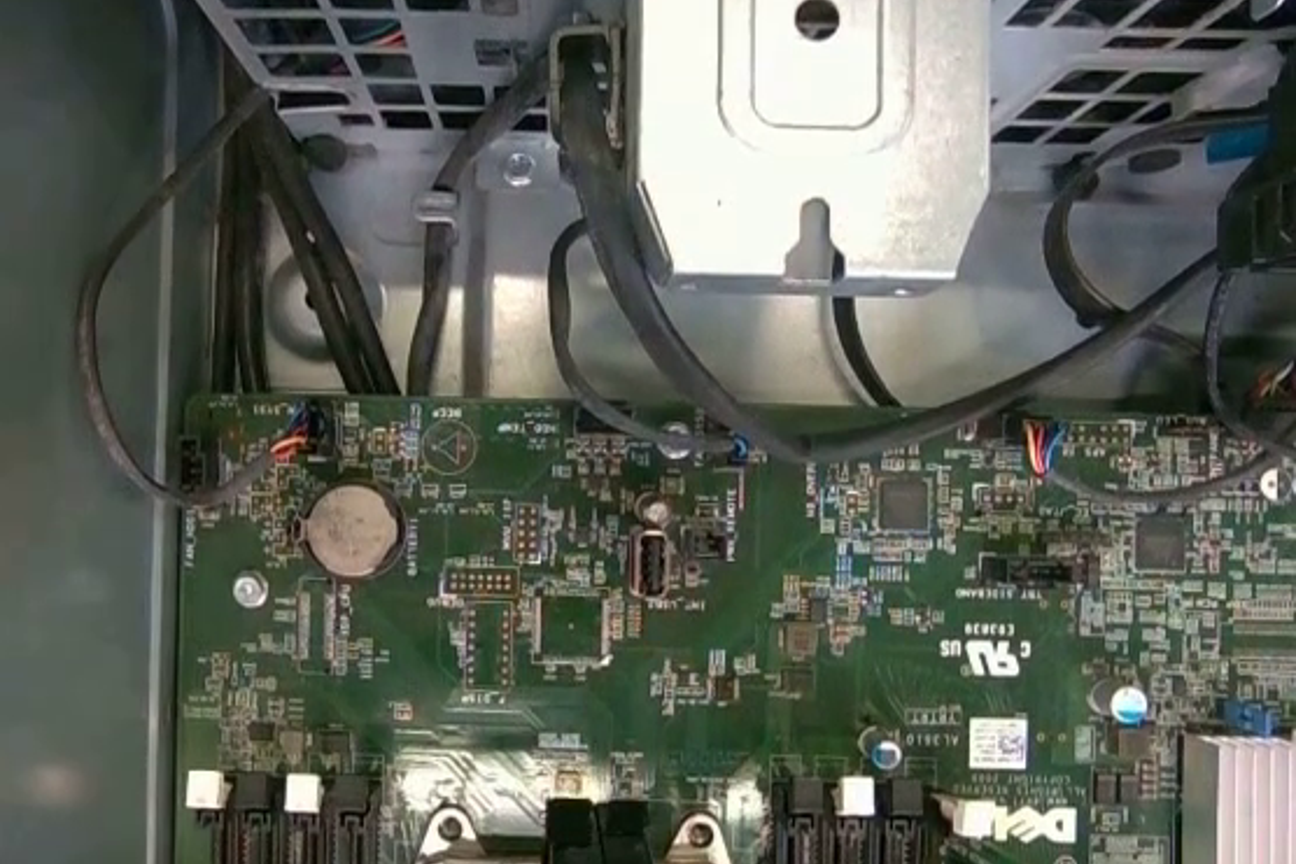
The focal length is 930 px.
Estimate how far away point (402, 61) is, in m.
0.180
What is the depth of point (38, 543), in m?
0.156
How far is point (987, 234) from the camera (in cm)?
22.2
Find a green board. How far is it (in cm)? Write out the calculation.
Position in the image: (926, 599)
Opposite edges: (177, 688), (1197, 728)
Size in pixels = √((1197 − 177)² + (728 − 688)²) = 1021 px
Physical size ≈ 22.9 cm
Depth = focal length × physical size ÷ size in pixels = 930 × 22.9 ÷ 1021 = 20.9 cm
